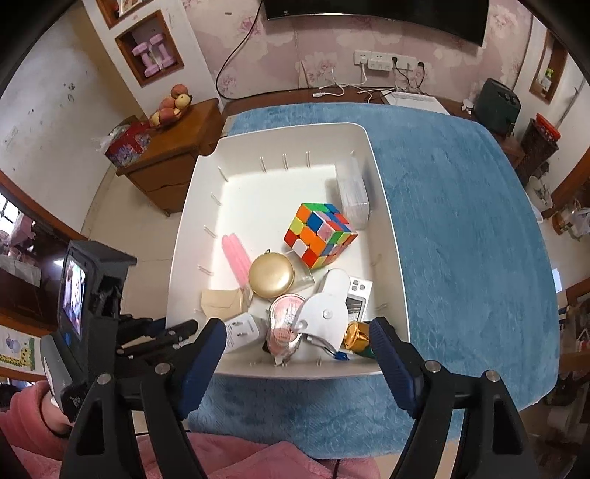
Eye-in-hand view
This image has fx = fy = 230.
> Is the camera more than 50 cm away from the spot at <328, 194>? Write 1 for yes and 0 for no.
0
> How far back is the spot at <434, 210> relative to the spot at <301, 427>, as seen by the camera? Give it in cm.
8.4
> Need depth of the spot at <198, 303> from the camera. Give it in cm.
27.3
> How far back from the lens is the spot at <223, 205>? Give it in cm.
35.5
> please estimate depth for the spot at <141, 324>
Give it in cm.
19.3
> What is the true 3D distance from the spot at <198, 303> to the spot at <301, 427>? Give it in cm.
20.8
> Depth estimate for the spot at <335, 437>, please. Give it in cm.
21.7
